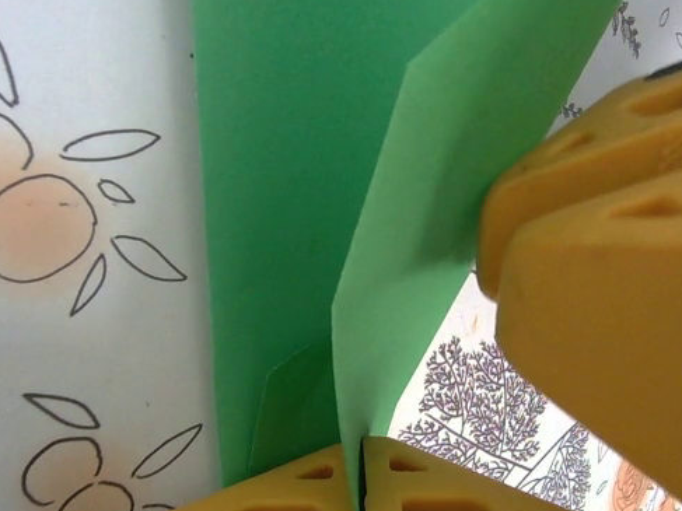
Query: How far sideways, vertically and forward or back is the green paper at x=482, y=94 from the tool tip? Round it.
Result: right by 1cm, then up by 6cm, then back by 0cm
